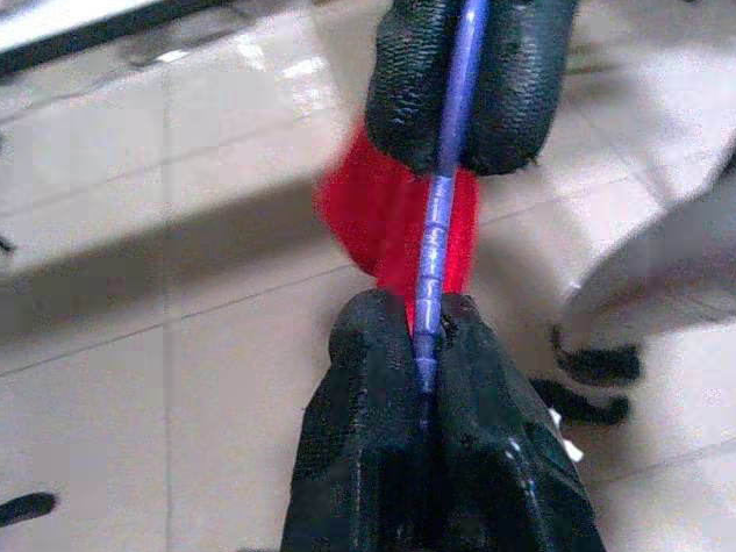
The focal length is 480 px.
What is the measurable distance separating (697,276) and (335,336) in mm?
336

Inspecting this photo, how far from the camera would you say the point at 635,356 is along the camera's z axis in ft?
1.641

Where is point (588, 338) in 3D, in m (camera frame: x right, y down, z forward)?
(0.230, 0.065, 0.491)

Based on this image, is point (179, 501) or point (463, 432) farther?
point (179, 501)

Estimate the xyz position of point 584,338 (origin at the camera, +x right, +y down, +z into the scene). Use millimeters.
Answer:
(228, 66, 497)

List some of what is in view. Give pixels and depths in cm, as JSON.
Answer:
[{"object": "blue rod", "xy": [431, 270], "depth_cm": 8.5}]

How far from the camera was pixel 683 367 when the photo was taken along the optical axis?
2.618 feet

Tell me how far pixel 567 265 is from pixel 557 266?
20 mm

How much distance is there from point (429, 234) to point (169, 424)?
95.0 cm

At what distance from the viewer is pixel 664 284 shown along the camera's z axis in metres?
0.358

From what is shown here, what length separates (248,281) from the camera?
3.410ft

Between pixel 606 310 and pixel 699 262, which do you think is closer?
pixel 699 262

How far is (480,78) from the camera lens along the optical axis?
82 millimetres

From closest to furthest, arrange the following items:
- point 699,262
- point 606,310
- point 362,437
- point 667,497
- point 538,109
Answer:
point 362,437 < point 538,109 < point 699,262 < point 606,310 < point 667,497

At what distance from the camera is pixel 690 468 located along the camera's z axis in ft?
2.383

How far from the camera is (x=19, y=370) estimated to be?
1018 mm

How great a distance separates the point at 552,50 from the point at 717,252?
0.298 m

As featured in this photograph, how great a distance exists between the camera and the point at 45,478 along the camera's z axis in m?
0.893
